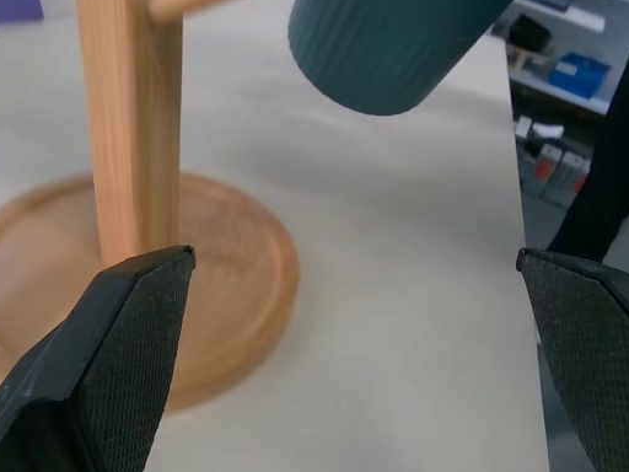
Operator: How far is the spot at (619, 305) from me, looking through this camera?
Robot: 7.1 centimeters
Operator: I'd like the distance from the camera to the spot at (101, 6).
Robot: 12.1 centimeters
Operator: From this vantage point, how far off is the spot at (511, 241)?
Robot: 28.1 centimeters
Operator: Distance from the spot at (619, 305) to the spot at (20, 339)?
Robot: 16.9 centimeters
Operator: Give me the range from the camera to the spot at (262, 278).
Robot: 19.9 centimeters
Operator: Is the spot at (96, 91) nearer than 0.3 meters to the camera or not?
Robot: Yes
